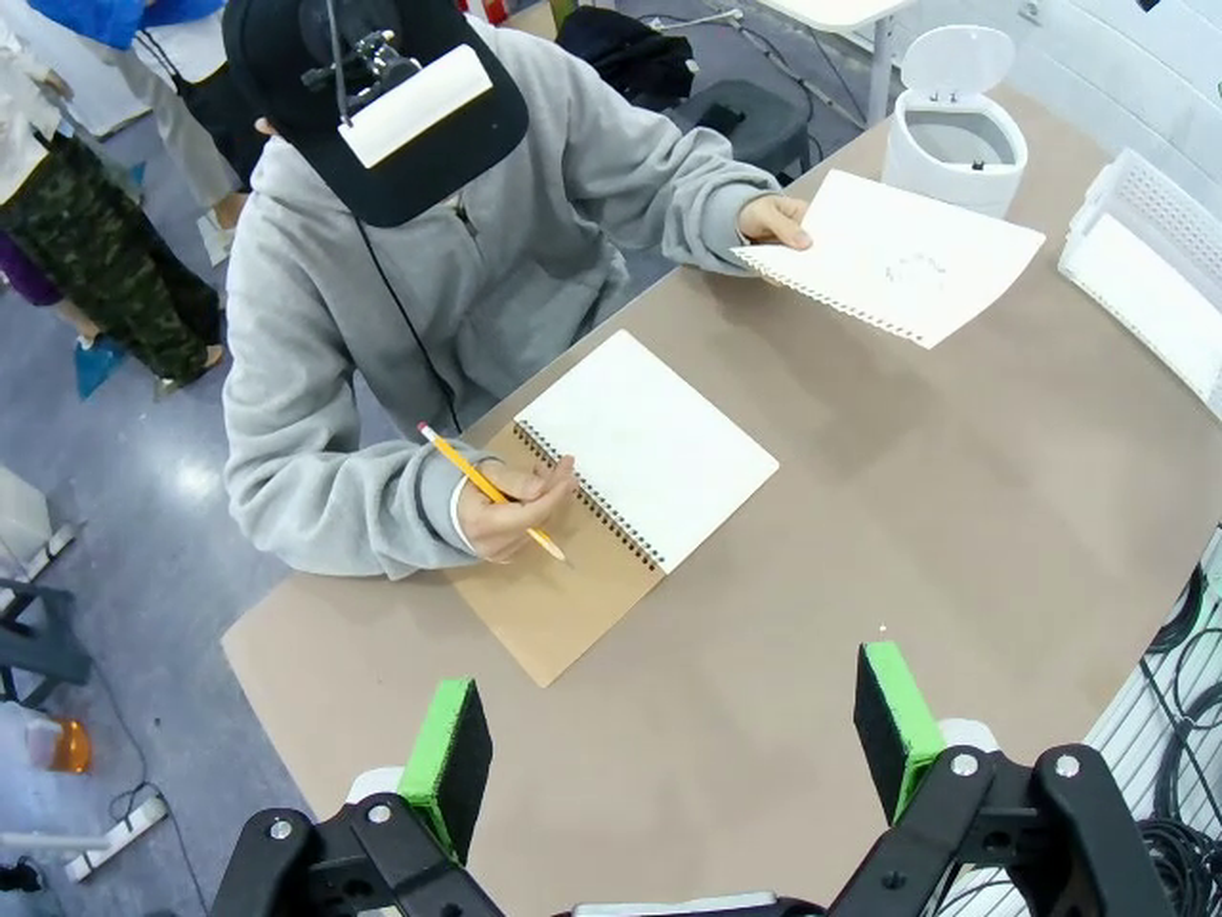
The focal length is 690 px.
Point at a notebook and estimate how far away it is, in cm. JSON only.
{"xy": [669, 467], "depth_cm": 60.7}
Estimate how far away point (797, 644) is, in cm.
53.3
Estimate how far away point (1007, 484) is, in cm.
55.5
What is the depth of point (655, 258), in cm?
181.8
